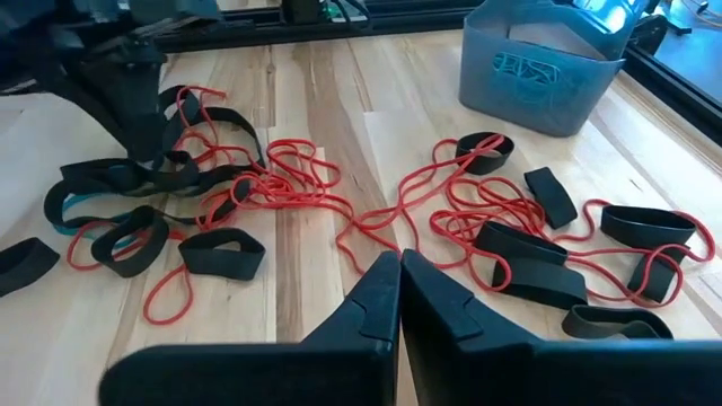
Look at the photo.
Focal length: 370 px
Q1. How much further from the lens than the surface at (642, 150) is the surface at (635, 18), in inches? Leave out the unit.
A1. 3.3

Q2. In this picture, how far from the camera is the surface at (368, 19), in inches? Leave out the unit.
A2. 19.1

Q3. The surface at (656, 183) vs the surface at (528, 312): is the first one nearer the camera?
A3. no

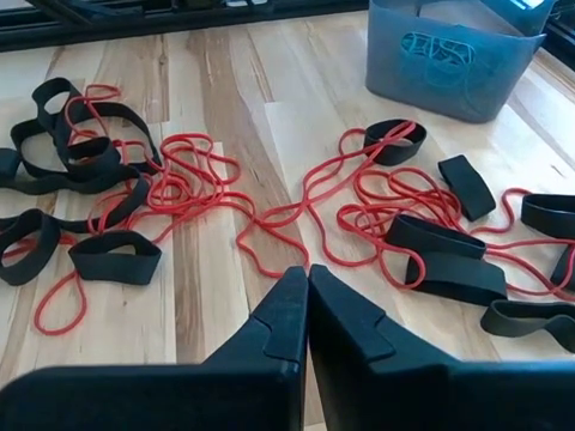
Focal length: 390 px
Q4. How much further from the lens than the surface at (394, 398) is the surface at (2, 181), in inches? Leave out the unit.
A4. 9.5

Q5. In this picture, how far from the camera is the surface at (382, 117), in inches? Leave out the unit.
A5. 13.9

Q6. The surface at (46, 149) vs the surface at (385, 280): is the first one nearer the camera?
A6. no

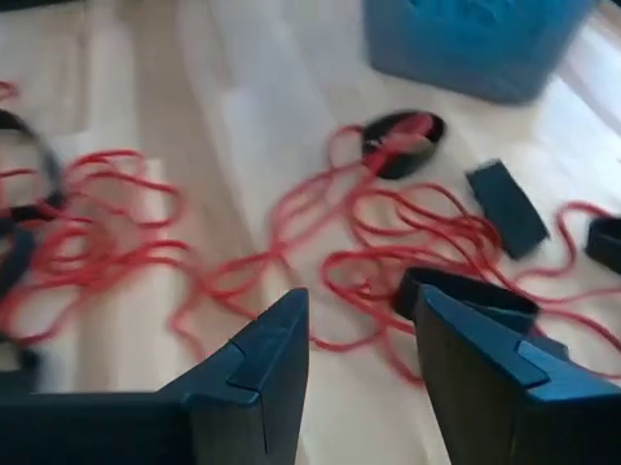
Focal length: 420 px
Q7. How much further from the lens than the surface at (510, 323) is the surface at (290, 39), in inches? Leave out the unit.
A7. 6.2

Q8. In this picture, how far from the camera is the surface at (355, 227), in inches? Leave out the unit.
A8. 8.4

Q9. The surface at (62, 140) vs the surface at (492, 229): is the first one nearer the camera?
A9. no

